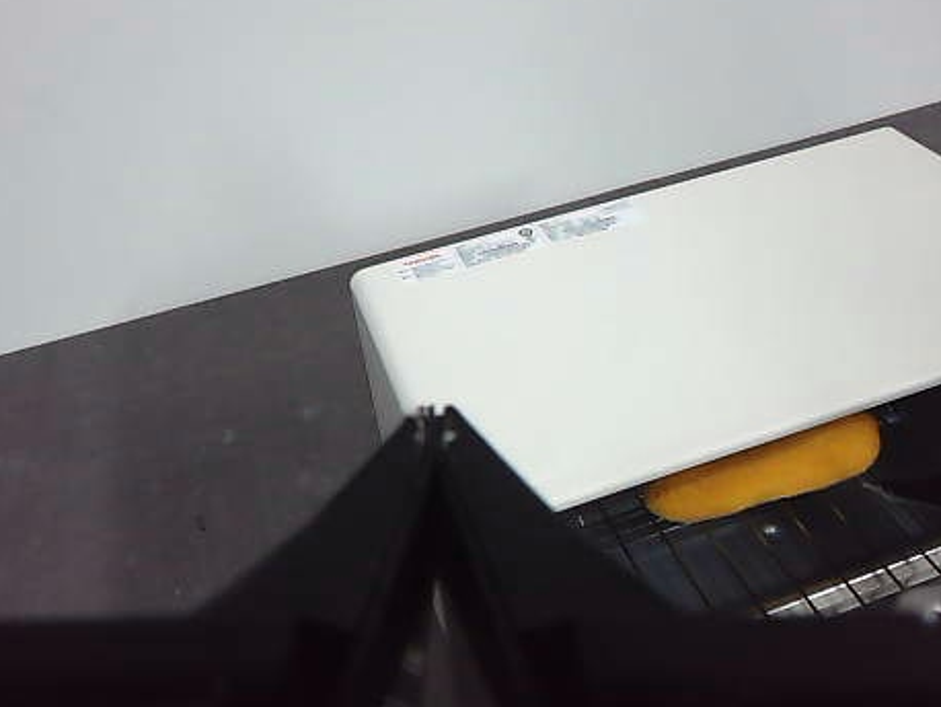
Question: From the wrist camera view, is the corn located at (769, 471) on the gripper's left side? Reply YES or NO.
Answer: NO

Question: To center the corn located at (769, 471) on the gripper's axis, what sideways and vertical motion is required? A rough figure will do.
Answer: right: 0.14 m; down: 0.16 m

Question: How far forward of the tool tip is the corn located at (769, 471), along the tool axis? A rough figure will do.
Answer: 0.24 m

